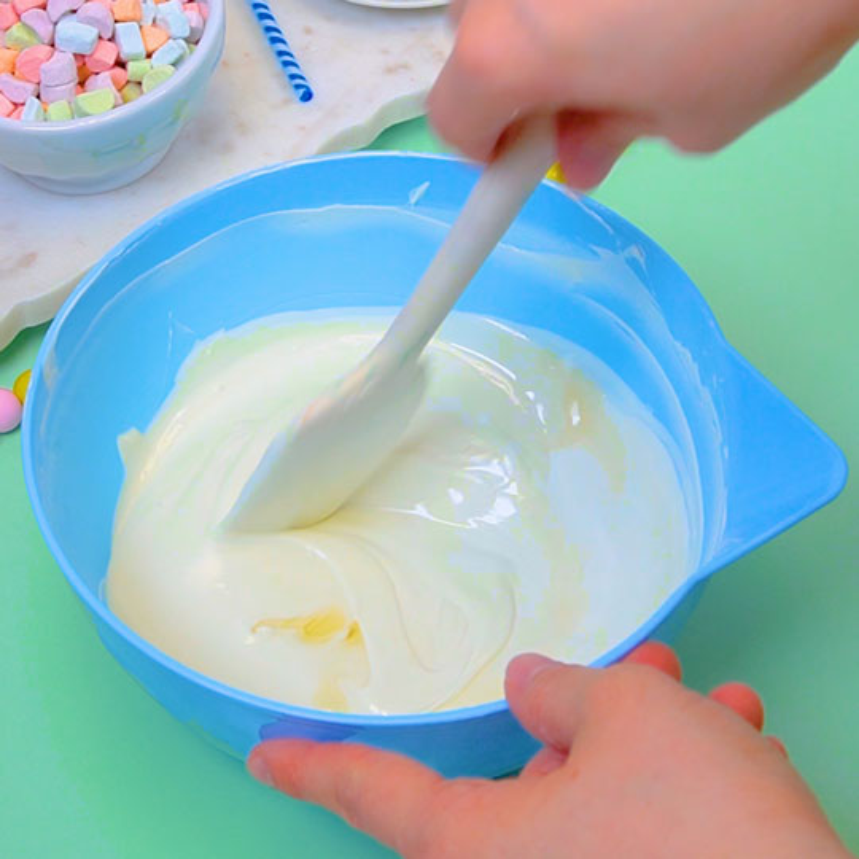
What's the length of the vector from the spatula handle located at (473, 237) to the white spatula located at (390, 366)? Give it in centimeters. 5.7 cm
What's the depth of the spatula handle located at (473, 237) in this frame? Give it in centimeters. 46.6 cm
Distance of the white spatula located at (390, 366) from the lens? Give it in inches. 20.0 in
